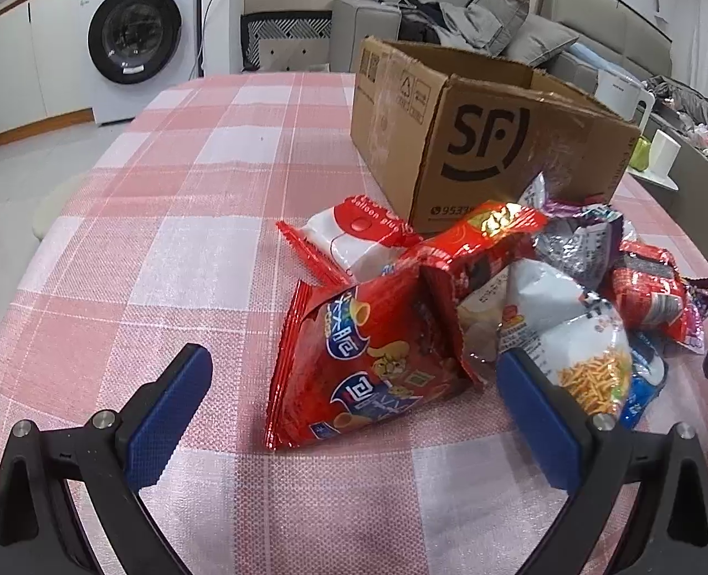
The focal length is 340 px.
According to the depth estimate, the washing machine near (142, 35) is 131 cm from the camera.
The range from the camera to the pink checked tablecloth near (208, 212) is 26 cm.
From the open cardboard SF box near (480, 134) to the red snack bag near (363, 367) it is 17 cm.
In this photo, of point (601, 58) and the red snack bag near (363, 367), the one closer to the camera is the red snack bag near (363, 367).
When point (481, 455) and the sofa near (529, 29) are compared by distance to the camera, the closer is point (481, 455).
